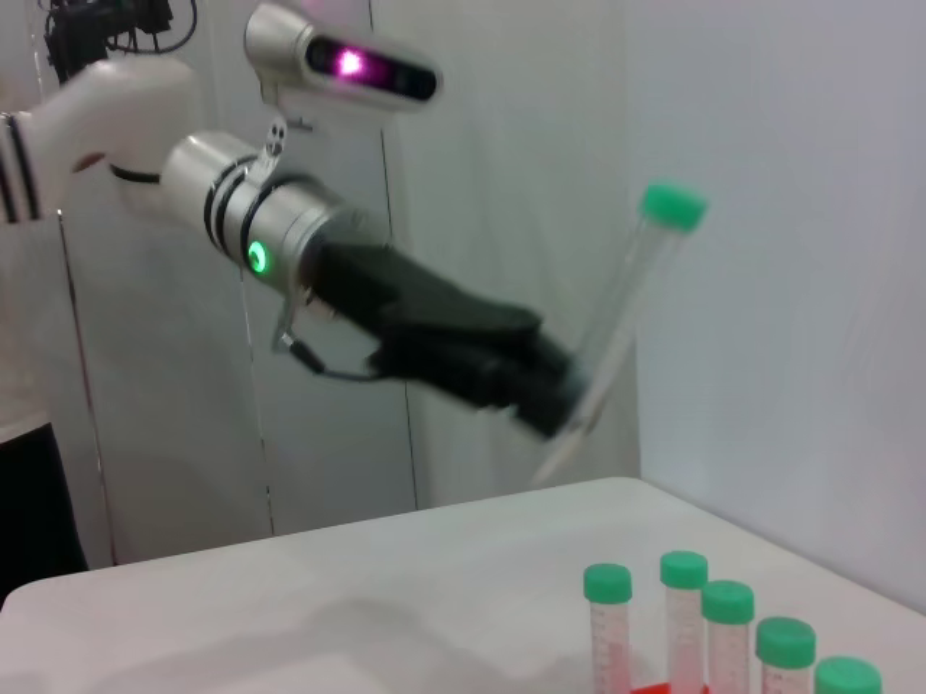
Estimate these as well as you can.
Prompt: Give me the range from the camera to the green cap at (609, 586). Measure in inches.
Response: 15.6 inches

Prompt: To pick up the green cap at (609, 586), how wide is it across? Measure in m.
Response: 0.021 meters

